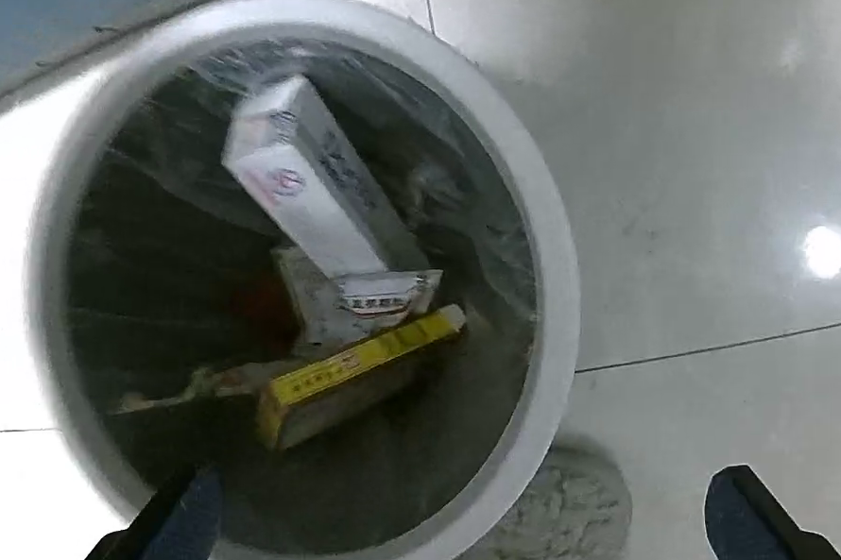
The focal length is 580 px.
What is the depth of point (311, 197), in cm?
26.2
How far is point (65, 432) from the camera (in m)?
0.226
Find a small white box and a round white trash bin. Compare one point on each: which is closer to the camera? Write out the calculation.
Small white box: at (289, 154), depth ~ 23.4 cm
Round white trash bin: at (143, 64), depth ~ 19.9 cm
Depths: 19.9 < 23.4
Closer: round white trash bin
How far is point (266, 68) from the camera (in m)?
0.227
